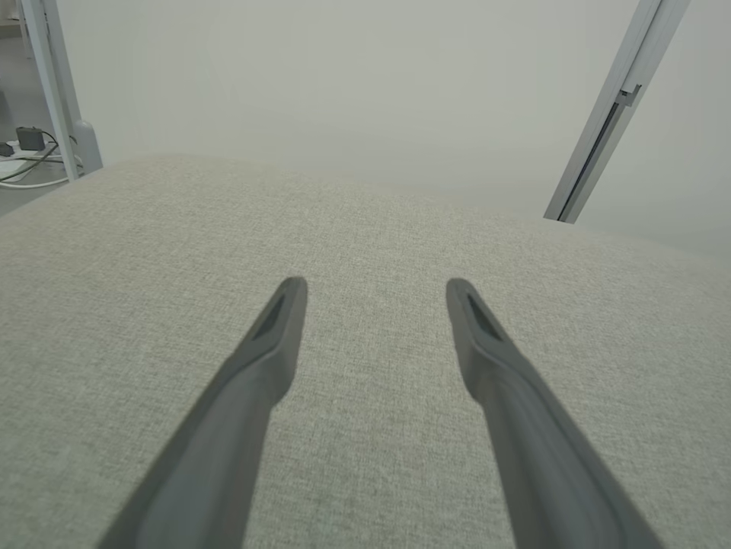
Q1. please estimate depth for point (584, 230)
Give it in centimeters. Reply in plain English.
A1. Point (584, 230) has a depth from the camera of 40.3 centimeters.

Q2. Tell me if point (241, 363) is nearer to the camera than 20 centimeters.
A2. Yes.

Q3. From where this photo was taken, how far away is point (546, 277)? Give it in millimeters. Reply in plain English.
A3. The estimated depth of point (546, 277) from the camera is 298 millimeters.

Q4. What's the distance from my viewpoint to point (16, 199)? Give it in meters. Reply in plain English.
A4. The estimated depth of point (16, 199) from the camera is 1.045 meters.

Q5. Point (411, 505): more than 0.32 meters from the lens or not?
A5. No.

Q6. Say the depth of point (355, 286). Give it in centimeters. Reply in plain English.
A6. From the lens, point (355, 286) is about 26.1 centimeters away.

